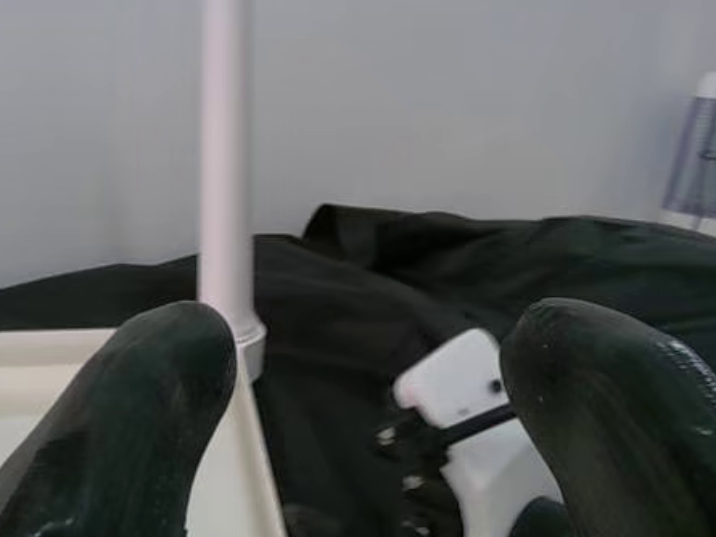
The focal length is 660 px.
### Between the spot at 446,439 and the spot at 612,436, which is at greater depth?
The spot at 446,439 is the more distant one.

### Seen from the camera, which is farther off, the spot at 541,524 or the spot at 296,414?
The spot at 296,414 is deeper.

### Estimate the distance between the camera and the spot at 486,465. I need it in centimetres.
Somewhere near 24.1 cm.

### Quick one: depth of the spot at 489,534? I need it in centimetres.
It's about 24.1 cm away.

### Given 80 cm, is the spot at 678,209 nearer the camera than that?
No.

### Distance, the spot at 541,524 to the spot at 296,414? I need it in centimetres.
About 20.4 cm apart.

